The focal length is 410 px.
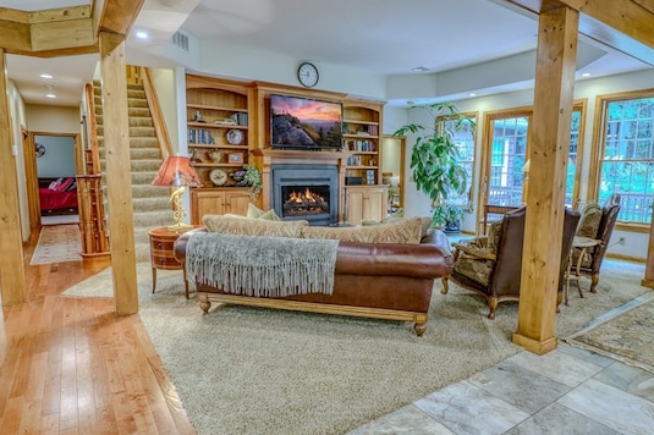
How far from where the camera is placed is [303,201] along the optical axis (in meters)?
7.12

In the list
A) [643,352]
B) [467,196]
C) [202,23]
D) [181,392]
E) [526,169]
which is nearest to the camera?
[181,392]

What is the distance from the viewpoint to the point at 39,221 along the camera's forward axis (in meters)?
8.52

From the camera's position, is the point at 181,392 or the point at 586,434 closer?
the point at 586,434

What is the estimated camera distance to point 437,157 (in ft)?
24.3

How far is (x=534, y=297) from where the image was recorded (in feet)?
9.12

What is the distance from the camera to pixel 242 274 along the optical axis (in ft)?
10.5

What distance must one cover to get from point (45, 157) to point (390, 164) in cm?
973

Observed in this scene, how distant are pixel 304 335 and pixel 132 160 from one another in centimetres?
466

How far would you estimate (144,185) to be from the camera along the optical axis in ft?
20.1

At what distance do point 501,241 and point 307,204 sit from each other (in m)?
4.32

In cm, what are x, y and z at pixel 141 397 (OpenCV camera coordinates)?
(-103, 100, 226)

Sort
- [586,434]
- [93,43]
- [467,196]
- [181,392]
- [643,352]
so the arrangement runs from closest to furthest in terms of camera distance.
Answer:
[586,434], [181,392], [643,352], [93,43], [467,196]

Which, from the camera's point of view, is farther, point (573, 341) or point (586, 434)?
point (573, 341)

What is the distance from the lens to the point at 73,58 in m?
5.06

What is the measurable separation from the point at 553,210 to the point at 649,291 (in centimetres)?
263

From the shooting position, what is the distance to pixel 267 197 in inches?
257

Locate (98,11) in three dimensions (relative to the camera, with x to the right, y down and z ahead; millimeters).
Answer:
(-1665, -1502, 3011)

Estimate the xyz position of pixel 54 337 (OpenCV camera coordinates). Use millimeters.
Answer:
(-2013, 891, 3035)

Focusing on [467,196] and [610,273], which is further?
[467,196]

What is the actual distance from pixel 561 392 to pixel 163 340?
263cm

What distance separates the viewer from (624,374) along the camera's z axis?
2.49m

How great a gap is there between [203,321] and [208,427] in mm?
1416
